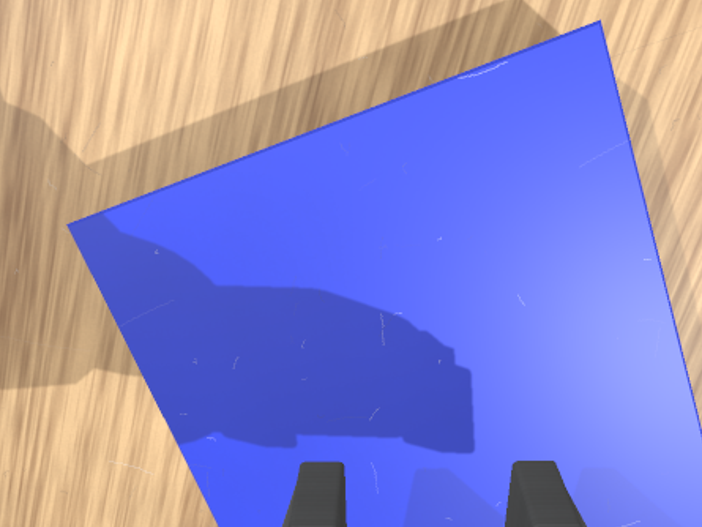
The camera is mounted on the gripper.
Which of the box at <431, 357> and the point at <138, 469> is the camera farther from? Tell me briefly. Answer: Looks like the point at <138, 469>.
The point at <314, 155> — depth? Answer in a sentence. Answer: The depth is 13.6cm.
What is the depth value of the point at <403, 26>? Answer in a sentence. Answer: I'd say 15.4cm.
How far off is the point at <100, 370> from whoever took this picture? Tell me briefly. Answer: 18.3cm or so.
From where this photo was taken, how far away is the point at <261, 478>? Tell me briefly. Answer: Roughly 15.4cm.
